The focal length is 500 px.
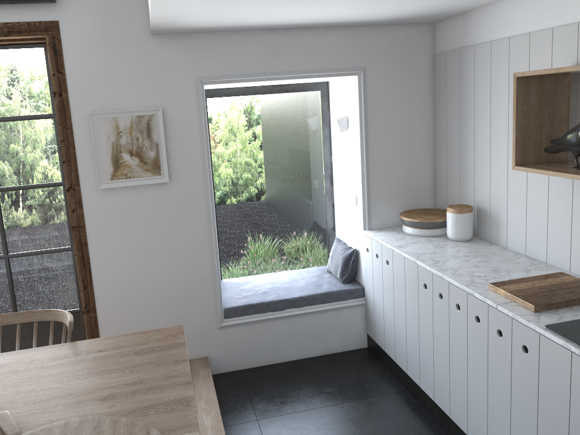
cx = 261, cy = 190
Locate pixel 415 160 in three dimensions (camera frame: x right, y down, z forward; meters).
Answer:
(1.10, -0.21, 3.56)

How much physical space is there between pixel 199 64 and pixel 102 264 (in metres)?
1.41

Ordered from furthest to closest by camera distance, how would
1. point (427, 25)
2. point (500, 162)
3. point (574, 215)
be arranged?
point (427, 25), point (500, 162), point (574, 215)

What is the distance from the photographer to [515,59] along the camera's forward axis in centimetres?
270

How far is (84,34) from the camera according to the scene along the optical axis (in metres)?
2.98

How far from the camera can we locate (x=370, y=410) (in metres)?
2.94

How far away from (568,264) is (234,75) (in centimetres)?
215

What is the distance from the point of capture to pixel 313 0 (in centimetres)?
240

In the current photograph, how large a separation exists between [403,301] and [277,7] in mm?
1855

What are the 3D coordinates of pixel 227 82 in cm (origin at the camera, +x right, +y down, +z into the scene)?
(-22, -69, 321)

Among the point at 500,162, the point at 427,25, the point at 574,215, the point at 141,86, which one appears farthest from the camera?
the point at 427,25

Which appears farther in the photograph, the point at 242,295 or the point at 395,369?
the point at 242,295

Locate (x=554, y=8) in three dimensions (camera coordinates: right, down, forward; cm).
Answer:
(142, -88, 243)

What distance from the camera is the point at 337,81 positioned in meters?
3.75

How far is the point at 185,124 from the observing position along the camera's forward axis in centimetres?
318

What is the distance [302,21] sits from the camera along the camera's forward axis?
298 cm

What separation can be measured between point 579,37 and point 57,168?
296 centimetres

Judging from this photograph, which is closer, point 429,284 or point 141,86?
point 429,284

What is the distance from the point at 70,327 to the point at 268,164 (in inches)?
84.4

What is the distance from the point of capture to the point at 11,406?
1654mm

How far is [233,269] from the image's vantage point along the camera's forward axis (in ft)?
13.2

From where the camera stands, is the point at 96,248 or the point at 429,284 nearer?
the point at 429,284

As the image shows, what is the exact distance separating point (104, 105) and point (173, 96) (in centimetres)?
42
